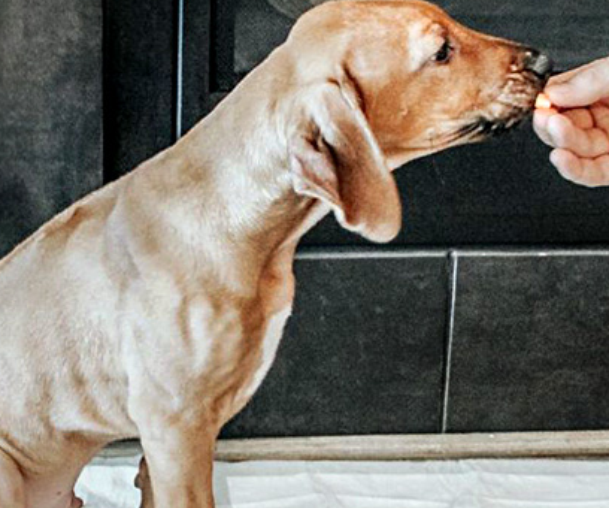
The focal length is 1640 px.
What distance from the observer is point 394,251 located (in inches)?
112

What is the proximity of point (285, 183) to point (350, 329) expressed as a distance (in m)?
0.90

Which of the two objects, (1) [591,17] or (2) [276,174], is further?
(1) [591,17]

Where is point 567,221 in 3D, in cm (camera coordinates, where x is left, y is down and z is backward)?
(-46, -6, -289)

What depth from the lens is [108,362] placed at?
2.11 metres

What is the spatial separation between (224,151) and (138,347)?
271 millimetres

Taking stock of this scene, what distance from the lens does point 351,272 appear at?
283 cm

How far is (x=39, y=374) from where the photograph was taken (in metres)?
2.13

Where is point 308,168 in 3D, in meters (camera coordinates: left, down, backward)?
(0.00, -0.10, -1.88)

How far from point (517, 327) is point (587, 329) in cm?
13

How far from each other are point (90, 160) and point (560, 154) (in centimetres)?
86

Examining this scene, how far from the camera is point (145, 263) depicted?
6.80ft

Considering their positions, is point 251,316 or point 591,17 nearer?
point 251,316

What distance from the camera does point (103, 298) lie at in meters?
2.10

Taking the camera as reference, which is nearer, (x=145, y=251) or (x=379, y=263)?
(x=145, y=251)

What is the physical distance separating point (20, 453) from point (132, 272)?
0.29m

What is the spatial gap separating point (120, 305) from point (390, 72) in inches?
18.0

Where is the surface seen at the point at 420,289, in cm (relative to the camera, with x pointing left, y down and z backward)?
(-20, 6, -286)

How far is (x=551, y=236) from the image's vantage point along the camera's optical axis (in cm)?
289

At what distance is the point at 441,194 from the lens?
2.83 meters

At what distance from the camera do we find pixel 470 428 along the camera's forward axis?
2954mm
